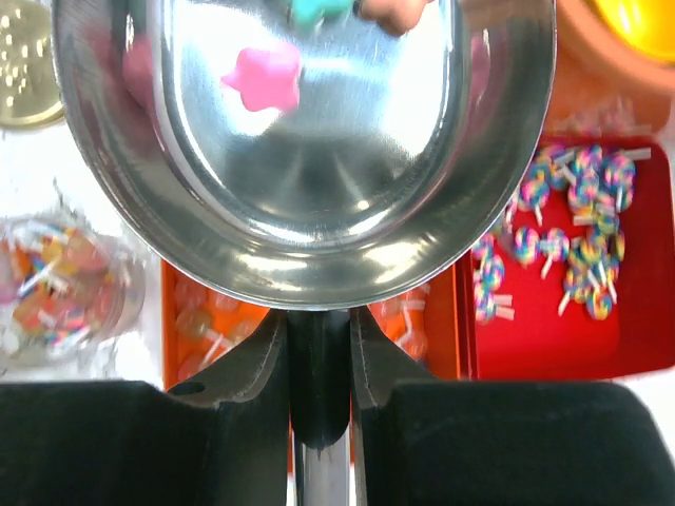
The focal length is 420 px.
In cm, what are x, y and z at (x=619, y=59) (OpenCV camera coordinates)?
(12.1, -8.5, 17.7)

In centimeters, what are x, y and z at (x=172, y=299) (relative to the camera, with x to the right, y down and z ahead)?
(-11.0, 2.9, 26.9)

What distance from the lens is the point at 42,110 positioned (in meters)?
0.262

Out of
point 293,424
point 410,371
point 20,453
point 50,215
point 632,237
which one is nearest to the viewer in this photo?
point 20,453

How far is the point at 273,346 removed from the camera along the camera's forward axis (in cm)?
10.0

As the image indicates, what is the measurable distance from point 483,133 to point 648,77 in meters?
0.122

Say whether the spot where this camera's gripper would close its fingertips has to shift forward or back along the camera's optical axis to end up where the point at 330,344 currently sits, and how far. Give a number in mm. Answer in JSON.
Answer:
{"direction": "back", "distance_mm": 42}

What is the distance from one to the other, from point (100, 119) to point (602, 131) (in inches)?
12.50

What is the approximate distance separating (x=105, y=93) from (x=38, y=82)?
0.217m

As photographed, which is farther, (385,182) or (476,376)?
(476,376)

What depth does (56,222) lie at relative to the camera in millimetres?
232

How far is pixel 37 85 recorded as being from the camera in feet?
0.860

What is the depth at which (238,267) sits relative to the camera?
0.351 feet

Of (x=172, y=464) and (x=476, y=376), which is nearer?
(x=172, y=464)

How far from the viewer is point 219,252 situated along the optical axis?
0.109 metres

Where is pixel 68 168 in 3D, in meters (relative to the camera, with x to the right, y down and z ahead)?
(-0.183, -0.058, 0.275)

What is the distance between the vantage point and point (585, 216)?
360 mm

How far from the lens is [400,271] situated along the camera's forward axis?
10.8 centimetres

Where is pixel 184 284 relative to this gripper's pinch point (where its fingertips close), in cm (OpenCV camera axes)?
(-10.1, 0.0, 13.5)

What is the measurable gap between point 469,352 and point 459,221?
19.2 centimetres

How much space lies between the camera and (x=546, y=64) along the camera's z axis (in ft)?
0.344

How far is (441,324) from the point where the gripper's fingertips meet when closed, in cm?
17.0

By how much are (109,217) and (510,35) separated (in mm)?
266

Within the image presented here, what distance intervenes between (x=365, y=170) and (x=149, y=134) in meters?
0.062

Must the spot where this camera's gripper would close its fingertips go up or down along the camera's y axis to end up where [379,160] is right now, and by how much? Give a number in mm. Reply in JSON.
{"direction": "up", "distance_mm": 48}

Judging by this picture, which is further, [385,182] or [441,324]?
[441,324]

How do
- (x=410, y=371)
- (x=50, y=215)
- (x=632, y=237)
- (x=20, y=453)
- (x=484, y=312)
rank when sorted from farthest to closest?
(x=632, y=237) > (x=484, y=312) > (x=50, y=215) > (x=410, y=371) > (x=20, y=453)
